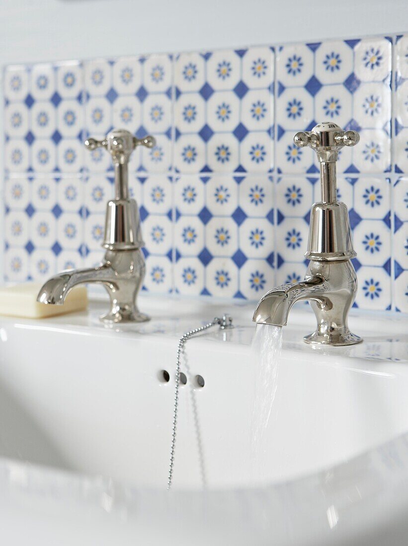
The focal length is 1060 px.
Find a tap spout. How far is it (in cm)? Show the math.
Pixel: (69, 282)
Edges: (37, 298), (109, 267)
Span in pixels = √((109 - 37)² + (298 - 267)²) = 78 px
Physical span ≈ 5.8 cm
Distance = focal length × physical span / span in pixels = 1060 × 5.8 / 78 = 78.8 cm
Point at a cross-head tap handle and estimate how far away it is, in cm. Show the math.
Pixel: (327, 152)
Edges: (325, 121), (330, 202)
Span in pixels = √((330 - 325)² + (202 - 121)²) = 81 px
Physical span ≈ 5.7 cm
Distance = focal length × physical span / span in pixels = 1060 × 5.7 / 81 = 74.6 cm
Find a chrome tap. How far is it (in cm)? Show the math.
Pixel: (321, 251)
Edges: (313, 343), (333, 123)
Span in pixels = √((333 - 313)² + (343 - 123)²) = 221 px
Physical span ≈ 15.6 cm
Distance = focal length × physical span / span in pixels = 1060 × 15.6 / 221 = 74.8 cm
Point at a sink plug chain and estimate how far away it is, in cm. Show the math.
Pixel: (180, 349)
Edges: (167, 488), (215, 317)
Span in pixels = √((215 - 167)² + (488 - 317)²) = 178 px
Physical span ≈ 13.5 cm
Distance = focal length × physical span / span in pixels = 1060 × 13.5 / 178 = 80.4 cm
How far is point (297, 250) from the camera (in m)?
0.86
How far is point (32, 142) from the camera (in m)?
0.98
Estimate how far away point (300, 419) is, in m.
0.71
